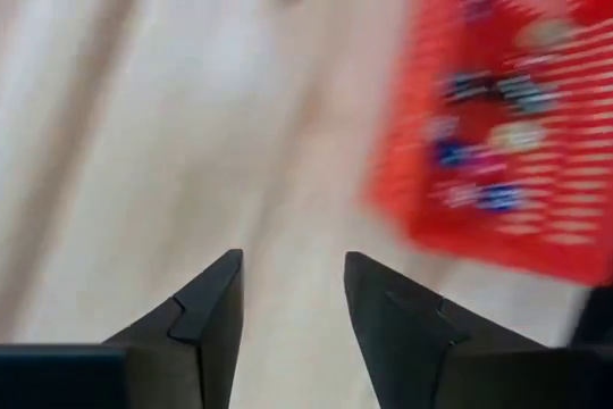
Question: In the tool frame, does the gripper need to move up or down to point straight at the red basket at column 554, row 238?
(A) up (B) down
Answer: (B) down

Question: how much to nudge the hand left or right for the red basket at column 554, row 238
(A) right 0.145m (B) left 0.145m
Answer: (A) right 0.145m

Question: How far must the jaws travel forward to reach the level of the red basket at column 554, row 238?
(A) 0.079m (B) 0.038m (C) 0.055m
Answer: (A) 0.079m

